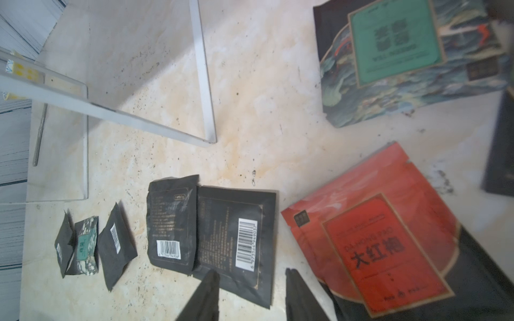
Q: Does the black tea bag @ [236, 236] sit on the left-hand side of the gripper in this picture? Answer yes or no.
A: yes
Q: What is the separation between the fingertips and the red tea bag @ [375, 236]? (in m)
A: about 0.067 m
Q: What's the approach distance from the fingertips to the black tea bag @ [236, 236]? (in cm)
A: about 4.4 cm
